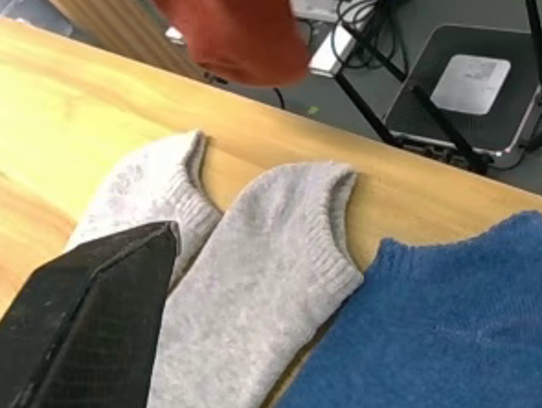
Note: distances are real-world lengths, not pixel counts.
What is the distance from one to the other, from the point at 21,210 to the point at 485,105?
0.775 meters

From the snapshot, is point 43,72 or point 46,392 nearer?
point 46,392

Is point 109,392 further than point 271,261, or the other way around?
point 271,261

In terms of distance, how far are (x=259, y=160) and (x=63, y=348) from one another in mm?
310

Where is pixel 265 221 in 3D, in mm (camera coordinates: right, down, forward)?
(-2, 8, 349)

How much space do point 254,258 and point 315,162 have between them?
0.180 ft

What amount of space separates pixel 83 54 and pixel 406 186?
301 mm

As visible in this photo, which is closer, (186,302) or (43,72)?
(186,302)

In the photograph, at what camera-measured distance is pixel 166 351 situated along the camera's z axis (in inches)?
13.16

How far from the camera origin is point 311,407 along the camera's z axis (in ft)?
0.961

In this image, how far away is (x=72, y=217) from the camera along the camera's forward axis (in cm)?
43.6

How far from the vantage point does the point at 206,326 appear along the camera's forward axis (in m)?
0.331

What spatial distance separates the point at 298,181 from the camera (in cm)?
35.0

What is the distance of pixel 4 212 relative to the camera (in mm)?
473

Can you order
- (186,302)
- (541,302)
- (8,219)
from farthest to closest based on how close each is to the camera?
1. (8,219)
2. (186,302)
3. (541,302)

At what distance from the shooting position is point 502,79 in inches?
41.94

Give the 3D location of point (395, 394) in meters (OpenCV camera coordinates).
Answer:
(0.048, 0.073, 0.277)

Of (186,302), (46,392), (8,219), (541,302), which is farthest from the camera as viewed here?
(8,219)

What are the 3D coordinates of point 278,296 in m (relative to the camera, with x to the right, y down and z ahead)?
(0.004, 0.041, 0.321)

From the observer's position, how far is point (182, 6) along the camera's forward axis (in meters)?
0.298

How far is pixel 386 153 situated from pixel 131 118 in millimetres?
184

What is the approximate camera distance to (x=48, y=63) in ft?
1.801

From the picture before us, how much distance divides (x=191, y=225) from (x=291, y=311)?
0.085 metres
